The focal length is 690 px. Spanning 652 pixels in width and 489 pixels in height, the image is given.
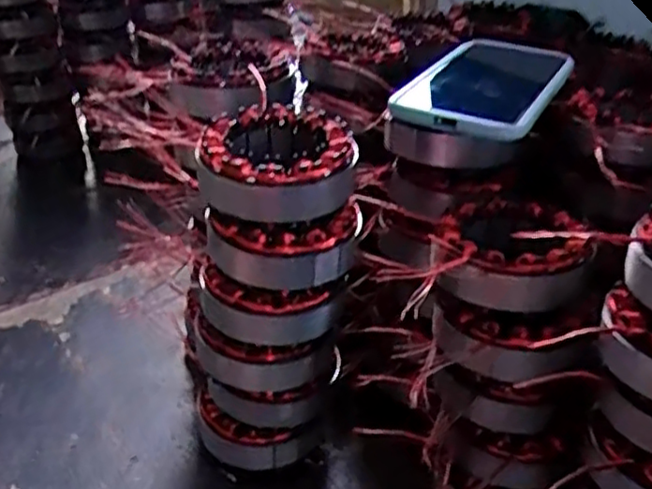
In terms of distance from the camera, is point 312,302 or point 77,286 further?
point 77,286

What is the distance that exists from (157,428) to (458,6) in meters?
0.481

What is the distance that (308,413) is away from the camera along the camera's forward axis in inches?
17.45

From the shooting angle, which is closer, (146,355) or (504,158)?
(504,158)

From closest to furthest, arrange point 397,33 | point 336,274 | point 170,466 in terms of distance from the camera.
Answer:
point 336,274 < point 170,466 < point 397,33

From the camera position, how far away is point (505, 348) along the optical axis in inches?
14.14

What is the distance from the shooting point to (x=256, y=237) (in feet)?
1.193

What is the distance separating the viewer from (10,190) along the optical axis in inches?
34.96

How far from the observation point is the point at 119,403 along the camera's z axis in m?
0.518

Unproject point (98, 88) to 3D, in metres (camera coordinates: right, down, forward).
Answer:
(-0.144, -0.099, 0.436)

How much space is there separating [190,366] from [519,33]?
41.4cm

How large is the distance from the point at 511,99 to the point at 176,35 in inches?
24.19

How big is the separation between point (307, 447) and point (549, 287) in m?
0.200

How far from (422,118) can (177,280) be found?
266 mm

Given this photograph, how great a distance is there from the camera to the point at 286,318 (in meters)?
0.387

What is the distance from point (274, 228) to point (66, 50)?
667 millimetres

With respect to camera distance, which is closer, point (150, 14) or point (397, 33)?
point (397, 33)

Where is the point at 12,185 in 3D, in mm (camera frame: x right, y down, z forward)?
(-410, -77, 898)

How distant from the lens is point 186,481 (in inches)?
18.14

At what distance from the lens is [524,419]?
38.9cm

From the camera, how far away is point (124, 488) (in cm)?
45.2

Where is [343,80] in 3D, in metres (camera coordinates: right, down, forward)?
(0.013, -0.127, 0.532)

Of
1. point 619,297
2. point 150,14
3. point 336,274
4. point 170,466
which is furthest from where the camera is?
point 150,14
